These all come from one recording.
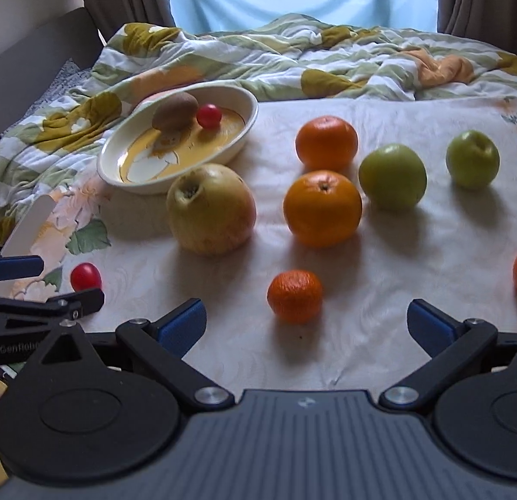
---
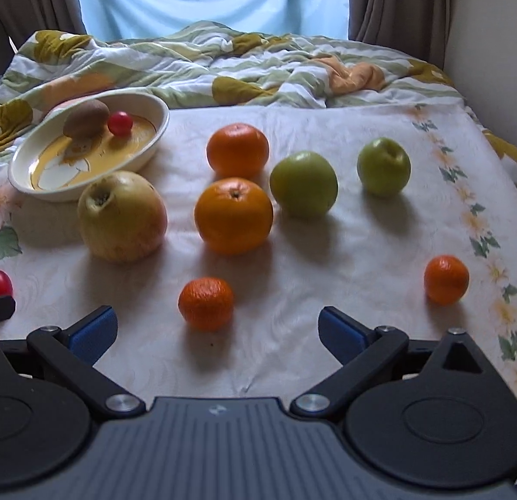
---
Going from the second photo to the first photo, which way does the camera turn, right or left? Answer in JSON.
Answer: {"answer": "left"}
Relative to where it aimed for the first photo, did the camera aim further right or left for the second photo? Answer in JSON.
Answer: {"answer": "right"}
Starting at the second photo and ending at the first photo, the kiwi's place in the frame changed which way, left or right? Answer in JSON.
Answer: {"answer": "right"}
